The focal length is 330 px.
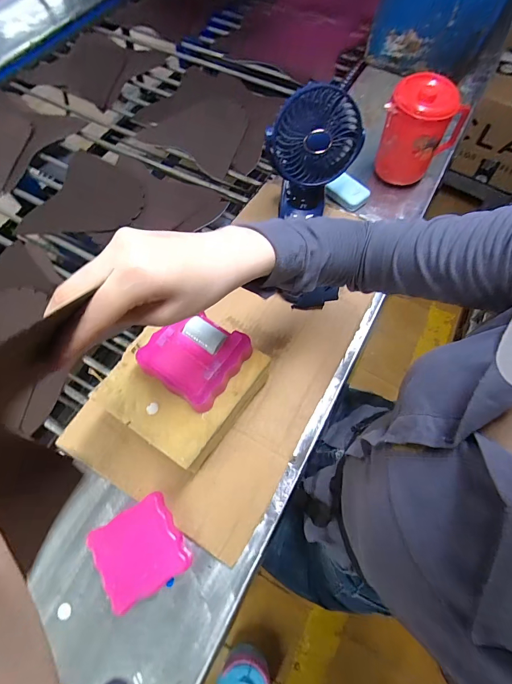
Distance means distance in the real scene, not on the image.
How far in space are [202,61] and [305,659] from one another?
1.70m

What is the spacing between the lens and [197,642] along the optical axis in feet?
1.32

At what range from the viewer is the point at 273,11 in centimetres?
97.8

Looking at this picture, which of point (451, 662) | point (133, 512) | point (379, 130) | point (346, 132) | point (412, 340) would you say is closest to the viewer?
point (451, 662)

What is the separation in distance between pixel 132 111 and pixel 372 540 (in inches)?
41.01

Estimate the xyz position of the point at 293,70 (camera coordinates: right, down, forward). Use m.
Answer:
(0.131, -0.936, 1.150)

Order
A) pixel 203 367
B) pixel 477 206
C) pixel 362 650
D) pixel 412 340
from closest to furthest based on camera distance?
pixel 203 367 → pixel 362 650 → pixel 412 340 → pixel 477 206

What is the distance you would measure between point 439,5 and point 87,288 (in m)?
0.97

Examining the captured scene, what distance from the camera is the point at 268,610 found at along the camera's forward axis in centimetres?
98.1

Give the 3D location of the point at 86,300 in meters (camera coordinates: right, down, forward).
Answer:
(-0.097, -0.023, 0.191)

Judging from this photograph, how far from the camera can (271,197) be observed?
677 millimetres

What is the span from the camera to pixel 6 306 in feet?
1.98

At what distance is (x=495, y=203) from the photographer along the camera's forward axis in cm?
141.6

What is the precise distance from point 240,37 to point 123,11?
1.201 feet

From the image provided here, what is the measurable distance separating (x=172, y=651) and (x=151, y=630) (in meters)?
0.03

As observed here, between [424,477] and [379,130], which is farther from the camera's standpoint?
[379,130]

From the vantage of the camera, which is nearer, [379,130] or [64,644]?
[64,644]

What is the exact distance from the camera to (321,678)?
0.92 m

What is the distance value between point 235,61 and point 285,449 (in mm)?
979

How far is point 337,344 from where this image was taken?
560 millimetres

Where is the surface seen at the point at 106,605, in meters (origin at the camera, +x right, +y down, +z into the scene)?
(-0.188, 0.331, 0.419)

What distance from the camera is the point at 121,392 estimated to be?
41.6 cm

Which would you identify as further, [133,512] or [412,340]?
[412,340]
